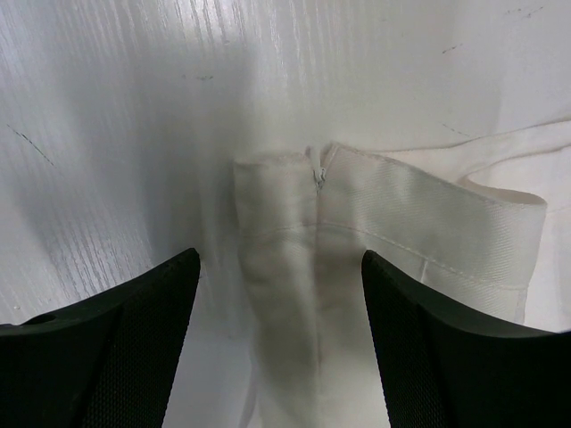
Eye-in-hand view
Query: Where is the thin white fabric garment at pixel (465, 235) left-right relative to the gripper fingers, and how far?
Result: right 3.1 in
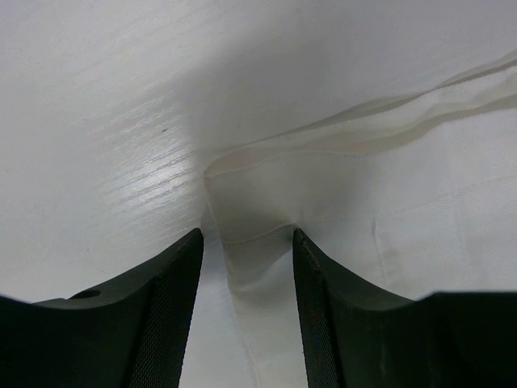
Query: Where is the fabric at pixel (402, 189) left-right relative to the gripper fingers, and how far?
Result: right 2.8 in
